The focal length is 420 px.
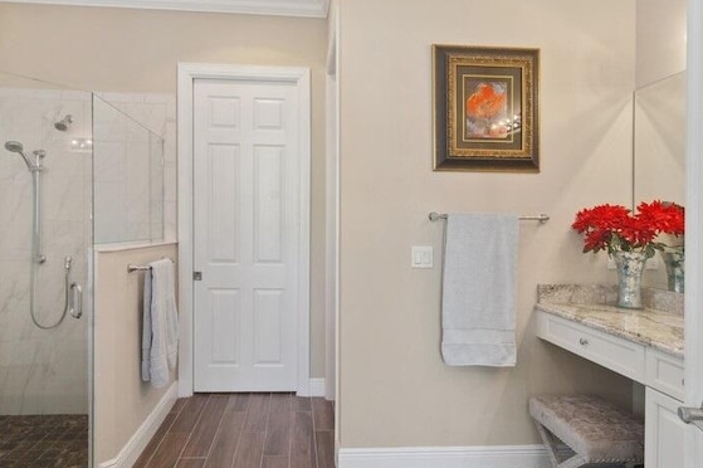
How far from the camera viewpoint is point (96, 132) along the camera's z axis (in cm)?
230

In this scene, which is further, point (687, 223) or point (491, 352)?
point (491, 352)

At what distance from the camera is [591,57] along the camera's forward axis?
7.50ft

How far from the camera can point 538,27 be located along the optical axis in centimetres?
225

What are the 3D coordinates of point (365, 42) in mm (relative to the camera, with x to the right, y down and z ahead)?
(68, -977, 2133)

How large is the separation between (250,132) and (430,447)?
2.41 m

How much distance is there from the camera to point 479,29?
2.22m

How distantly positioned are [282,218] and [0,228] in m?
1.70

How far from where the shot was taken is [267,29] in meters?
3.13

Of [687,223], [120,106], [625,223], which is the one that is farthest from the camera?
[120,106]

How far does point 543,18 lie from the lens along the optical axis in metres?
2.25

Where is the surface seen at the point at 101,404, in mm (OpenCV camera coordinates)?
(-1209, 821, 1990)

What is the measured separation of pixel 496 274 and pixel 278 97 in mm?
2066

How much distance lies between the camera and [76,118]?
2325mm

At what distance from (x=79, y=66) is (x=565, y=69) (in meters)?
3.20

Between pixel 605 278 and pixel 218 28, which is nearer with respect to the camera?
pixel 605 278

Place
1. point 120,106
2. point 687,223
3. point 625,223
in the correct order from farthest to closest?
point 120,106 > point 625,223 > point 687,223

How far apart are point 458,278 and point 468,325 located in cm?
24

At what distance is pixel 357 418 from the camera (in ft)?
7.10

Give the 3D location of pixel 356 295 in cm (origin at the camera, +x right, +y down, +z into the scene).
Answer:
(2, 31, 216)

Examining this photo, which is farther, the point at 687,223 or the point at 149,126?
the point at 149,126

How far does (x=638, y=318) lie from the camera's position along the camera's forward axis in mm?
1903

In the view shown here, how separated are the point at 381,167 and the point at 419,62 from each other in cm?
58
